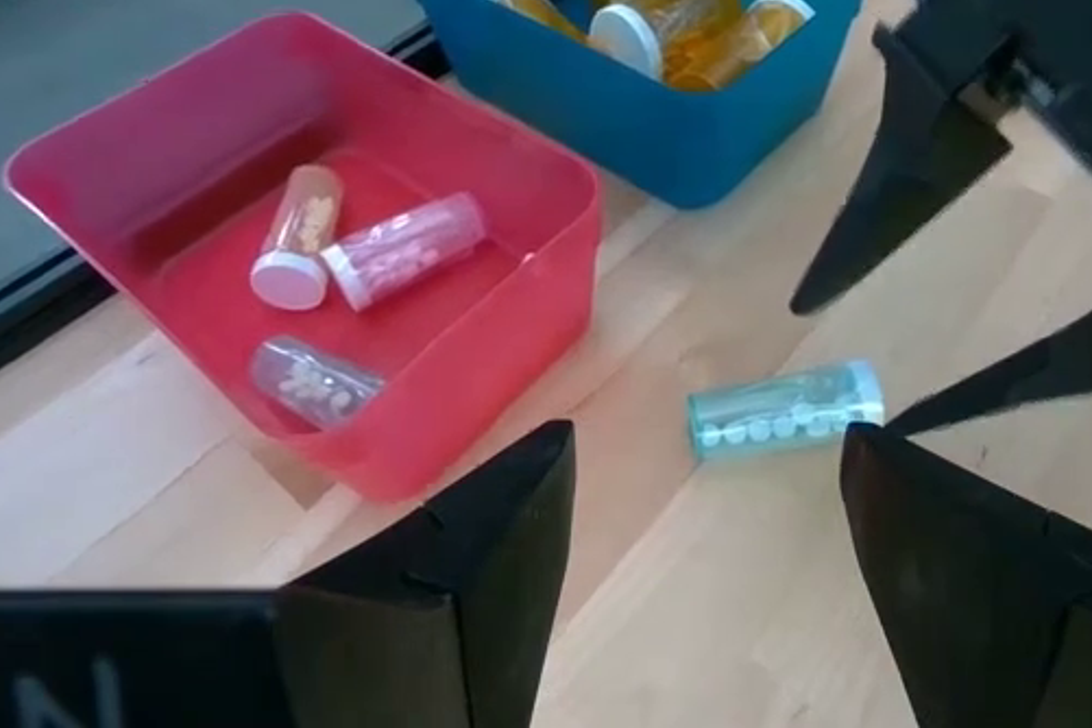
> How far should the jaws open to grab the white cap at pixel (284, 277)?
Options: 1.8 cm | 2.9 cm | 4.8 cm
2.9 cm
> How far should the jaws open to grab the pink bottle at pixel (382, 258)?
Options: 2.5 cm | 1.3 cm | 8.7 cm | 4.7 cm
2.5 cm
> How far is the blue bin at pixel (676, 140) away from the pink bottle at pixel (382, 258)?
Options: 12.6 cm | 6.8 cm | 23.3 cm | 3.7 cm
12.6 cm
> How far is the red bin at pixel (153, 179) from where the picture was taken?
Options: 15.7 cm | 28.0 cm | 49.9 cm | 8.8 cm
28.0 cm
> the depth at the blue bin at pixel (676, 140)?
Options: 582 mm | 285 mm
285 mm
